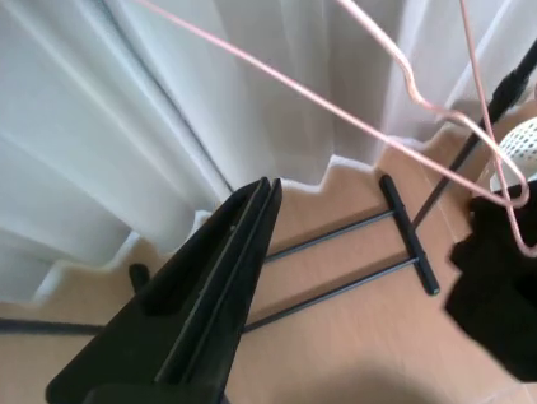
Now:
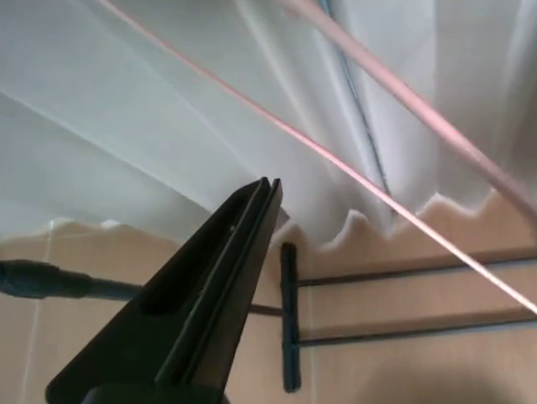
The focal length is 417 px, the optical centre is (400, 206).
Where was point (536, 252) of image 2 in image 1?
[381, 209]
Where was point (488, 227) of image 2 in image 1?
[333, 198]
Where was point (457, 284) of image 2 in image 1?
[318, 255]
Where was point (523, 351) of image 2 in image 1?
[390, 295]
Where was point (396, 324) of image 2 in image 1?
[270, 307]
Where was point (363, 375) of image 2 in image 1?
[250, 364]
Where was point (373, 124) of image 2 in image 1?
[183, 108]
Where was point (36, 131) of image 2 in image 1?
out of view
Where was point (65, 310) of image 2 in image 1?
out of view
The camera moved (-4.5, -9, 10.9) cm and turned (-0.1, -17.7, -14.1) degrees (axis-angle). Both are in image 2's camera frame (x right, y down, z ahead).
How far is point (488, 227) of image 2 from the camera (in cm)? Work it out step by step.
Same point in image 1: (333, 198)
Lens distortion: small
Without the rotation = (333, 198) rotated by (0.1, 17.7, 14.1) degrees = (466, 197)
Parallax in y = 197 - 227 = -30 px
Pixels from centre = 197 - 206 = -9 px
Depth = (focal length · move down - pixels from centre · move ahead) / parallax = (417 · (-9) - (-9) · 10.9) / (-30) = (-3753 - (-98.1)) / (-30) = -3654.9 / (-30) = 121.8 cm
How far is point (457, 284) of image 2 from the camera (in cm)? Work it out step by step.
Same point in image 1: (318, 255)
Lens distortion: small
Without the rotation = (318, 255) rotated by (0.1, 17.7, 14.1) degrees = (438, 248)
Parallax in y = 248 - 284 = -36 px
Pixels from centre = 248 - 206 = 42 px
Depth = (focal length · move down - pixels from centre · move ahead) / parallax = (417 · (-9) - 42 · 10.9) / (-36) = (-3753 - 457.8) / (-36) = -4210.8 / (-36) = 117.0 cm
